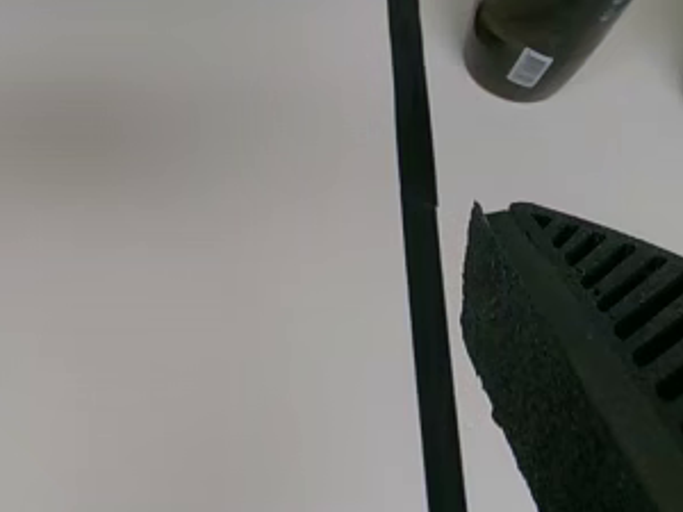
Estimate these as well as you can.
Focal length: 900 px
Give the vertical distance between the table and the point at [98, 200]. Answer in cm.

0.0

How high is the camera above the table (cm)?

43.4

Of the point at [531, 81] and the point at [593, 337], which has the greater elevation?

point at [593, 337]

